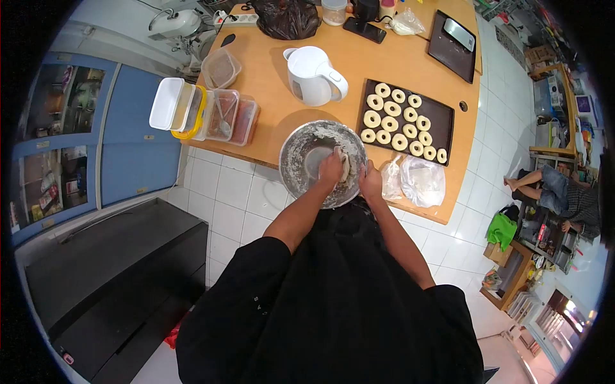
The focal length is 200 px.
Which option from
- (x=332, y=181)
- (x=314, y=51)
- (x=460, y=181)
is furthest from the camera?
(x=460, y=181)

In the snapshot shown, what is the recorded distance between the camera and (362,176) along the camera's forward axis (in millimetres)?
563

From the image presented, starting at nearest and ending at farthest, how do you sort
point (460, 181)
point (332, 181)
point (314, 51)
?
point (314, 51) → point (332, 181) → point (460, 181)

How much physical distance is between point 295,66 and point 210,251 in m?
1.697

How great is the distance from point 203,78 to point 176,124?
294 millimetres

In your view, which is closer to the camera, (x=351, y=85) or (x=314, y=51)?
(x=314, y=51)

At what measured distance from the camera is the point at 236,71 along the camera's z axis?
573 millimetres

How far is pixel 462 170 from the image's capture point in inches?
24.19

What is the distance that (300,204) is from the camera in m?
0.455

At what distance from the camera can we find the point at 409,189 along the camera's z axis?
2.033ft

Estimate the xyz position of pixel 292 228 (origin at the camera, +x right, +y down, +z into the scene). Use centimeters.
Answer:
(-4.0, 6.0, 40.7)

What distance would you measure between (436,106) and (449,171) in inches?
9.95

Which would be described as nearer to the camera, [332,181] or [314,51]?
[314,51]

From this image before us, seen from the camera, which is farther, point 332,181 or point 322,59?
point 332,181

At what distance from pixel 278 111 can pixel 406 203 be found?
573mm

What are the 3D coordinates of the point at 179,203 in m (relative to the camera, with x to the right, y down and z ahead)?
(-1.206, 0.037, 1.508)

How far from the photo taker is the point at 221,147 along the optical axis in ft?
2.212

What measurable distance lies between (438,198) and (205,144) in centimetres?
90.8

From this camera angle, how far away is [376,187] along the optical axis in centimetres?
53.5

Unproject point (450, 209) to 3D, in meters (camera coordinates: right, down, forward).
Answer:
(0.565, 0.041, 0.655)

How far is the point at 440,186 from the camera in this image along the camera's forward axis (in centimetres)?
61.3

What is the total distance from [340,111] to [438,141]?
0.381 meters

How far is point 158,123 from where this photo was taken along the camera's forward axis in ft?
1.311
